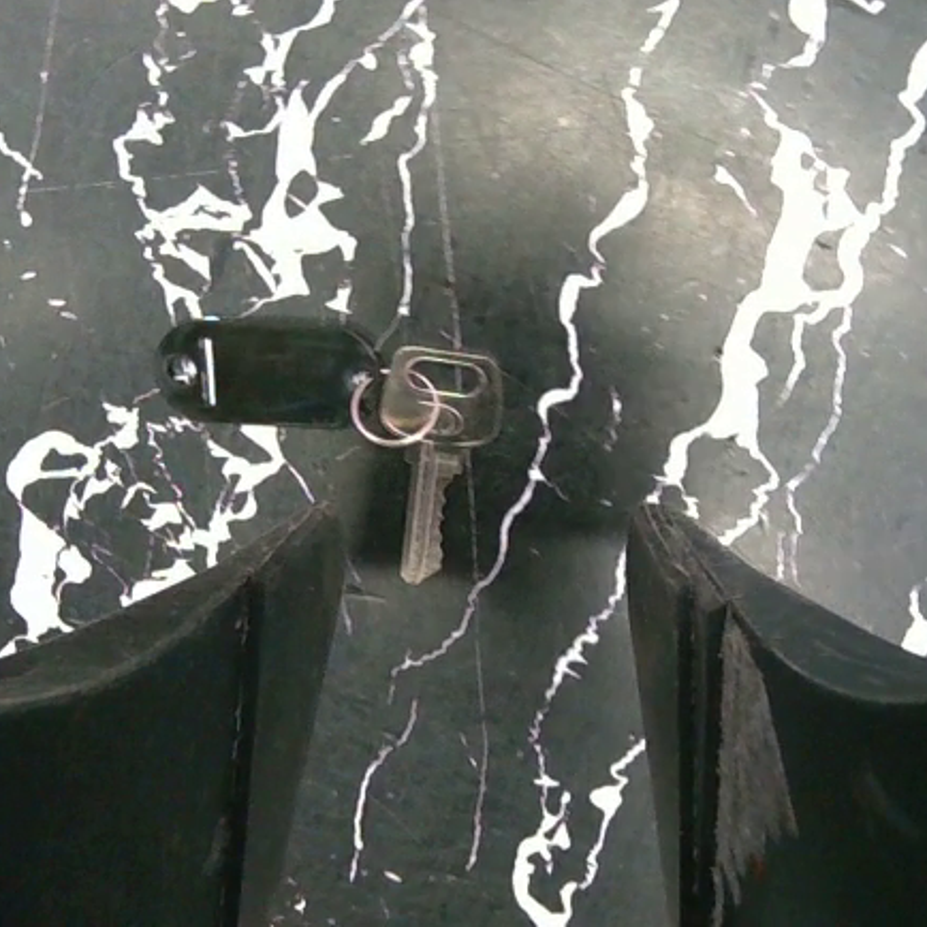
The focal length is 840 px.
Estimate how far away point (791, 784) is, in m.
0.064
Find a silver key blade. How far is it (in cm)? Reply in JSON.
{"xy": [434, 462], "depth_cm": 18.0}
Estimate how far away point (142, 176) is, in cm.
16.9
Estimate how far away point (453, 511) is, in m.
0.183
